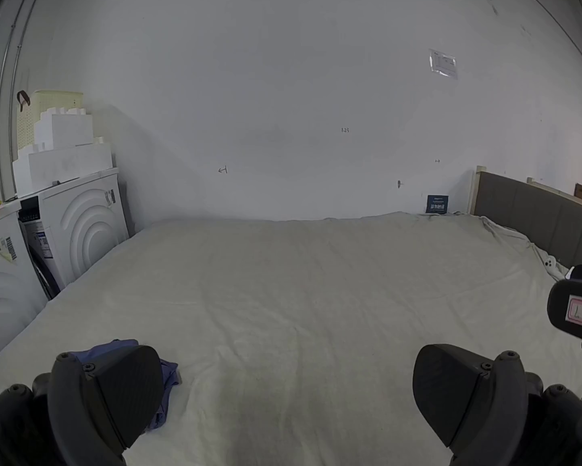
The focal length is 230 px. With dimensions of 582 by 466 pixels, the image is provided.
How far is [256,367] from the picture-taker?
37.1cm

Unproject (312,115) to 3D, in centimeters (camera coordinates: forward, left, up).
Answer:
(107.0, -10.9, 60.2)

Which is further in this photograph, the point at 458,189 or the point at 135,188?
the point at 458,189

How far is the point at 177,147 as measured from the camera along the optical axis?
3.547 feet

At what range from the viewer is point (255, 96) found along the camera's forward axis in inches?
39.98

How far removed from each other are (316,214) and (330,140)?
1.344ft

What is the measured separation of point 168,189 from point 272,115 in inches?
27.54

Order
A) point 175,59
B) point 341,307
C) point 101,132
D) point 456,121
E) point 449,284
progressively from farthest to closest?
1. point 456,121
2. point 101,132
3. point 175,59
4. point 449,284
5. point 341,307

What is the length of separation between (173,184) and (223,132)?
400mm

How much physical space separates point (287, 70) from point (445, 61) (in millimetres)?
1011

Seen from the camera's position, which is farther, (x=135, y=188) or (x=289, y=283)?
(x=135, y=188)

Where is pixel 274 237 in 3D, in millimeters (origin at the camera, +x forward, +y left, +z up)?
(942, 69, -18)

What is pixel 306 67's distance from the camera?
0.972 metres

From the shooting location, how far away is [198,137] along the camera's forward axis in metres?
1.072

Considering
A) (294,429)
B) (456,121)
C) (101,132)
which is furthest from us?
(456,121)

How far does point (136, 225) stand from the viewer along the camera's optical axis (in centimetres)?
121.6

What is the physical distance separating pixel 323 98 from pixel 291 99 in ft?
0.531

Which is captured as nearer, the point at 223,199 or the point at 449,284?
the point at 449,284

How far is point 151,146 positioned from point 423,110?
5.146 feet

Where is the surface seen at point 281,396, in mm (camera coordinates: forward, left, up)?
(316, 14, -271)

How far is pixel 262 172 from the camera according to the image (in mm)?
1163

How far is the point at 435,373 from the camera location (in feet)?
0.217

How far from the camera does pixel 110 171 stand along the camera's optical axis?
92.2cm
